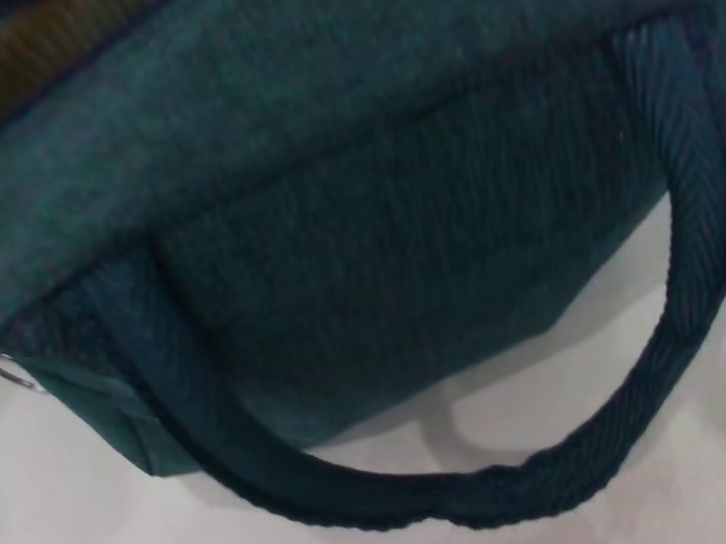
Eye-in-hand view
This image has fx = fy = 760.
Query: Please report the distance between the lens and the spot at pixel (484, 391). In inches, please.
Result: Measured from the camera, the spot at pixel (484, 391) is 10.7 in away.
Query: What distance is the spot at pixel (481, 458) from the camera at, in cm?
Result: The distance between the lens and the spot at pixel (481, 458) is 26.7 cm.
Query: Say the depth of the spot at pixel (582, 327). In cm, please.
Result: From the viewpoint of this photo, the spot at pixel (582, 327) is 27.3 cm away.
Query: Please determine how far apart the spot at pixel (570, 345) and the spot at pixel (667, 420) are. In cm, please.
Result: The actual distance between the spot at pixel (570, 345) and the spot at pixel (667, 420) is close to 4.0 cm.
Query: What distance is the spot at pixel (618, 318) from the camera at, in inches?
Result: The distance between the lens and the spot at pixel (618, 318) is 10.8 in.
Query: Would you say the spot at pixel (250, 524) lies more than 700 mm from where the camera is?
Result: no
